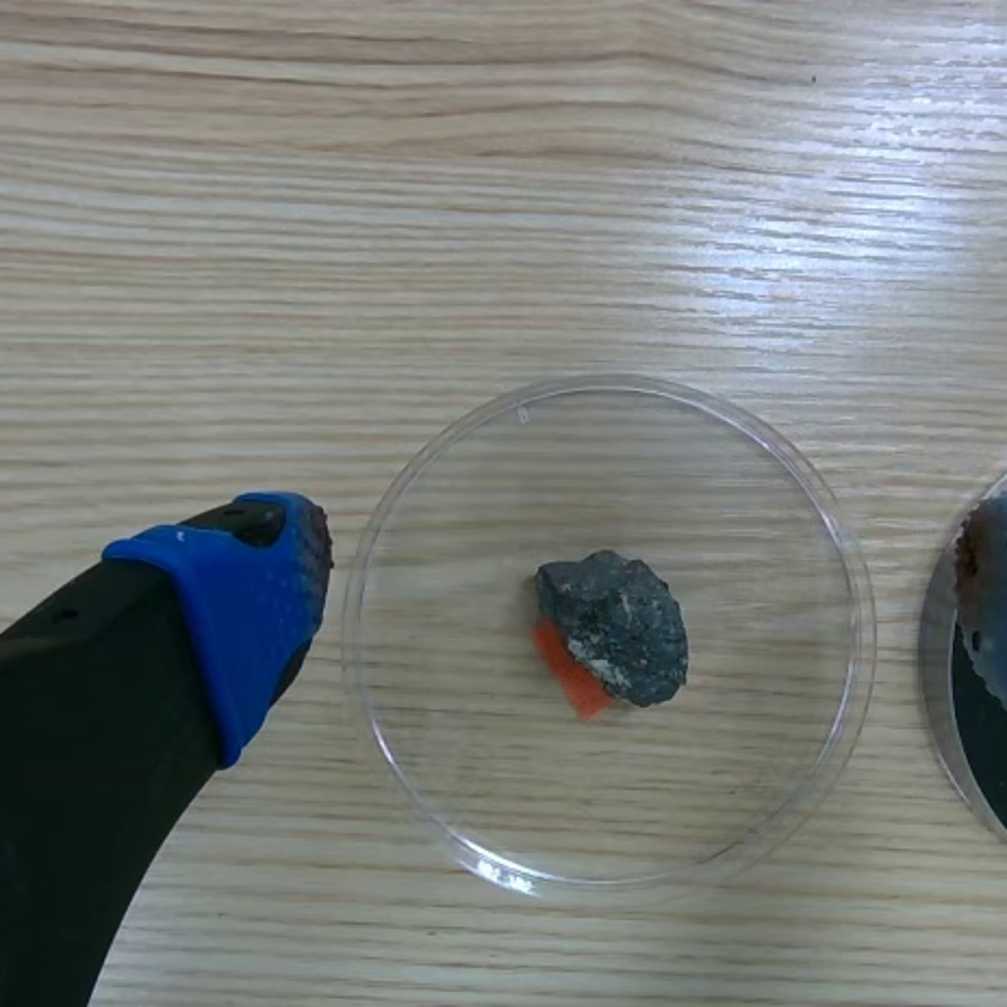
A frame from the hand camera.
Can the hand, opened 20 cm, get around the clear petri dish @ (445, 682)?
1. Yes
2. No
1
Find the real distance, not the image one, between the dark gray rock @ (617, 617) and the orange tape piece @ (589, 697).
1.7 cm
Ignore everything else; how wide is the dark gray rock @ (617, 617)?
2.1 cm
